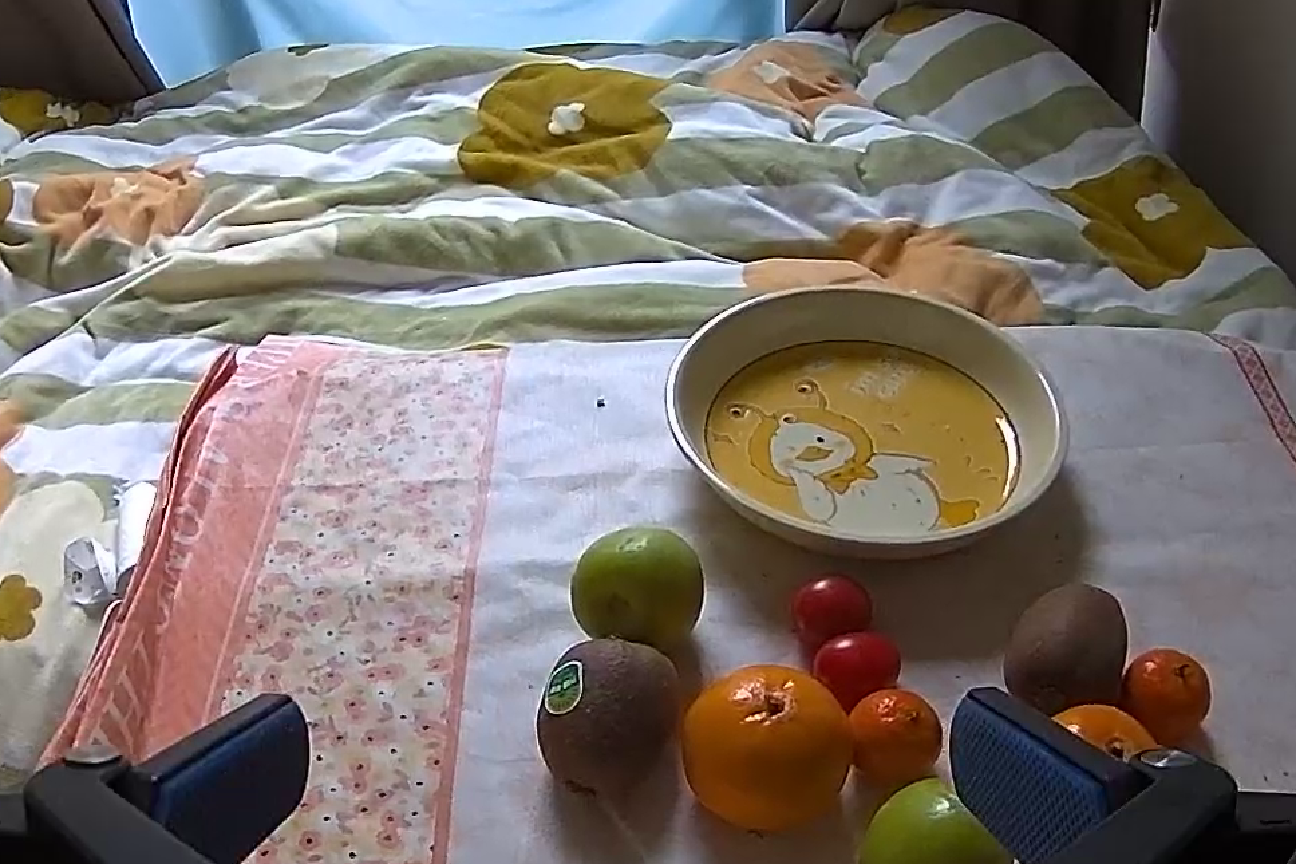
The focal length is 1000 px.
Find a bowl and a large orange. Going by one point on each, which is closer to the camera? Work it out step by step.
Bowl: pixel (841, 490), depth ≈ 47.5 cm
Large orange: pixel (766, 738), depth ≈ 33.2 cm
Depths: 33.2 < 47.5
Answer: large orange
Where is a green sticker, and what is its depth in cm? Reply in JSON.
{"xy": [565, 683], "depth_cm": 36.5}
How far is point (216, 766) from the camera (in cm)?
11.1
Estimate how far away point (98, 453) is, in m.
0.83
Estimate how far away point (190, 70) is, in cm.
160.7
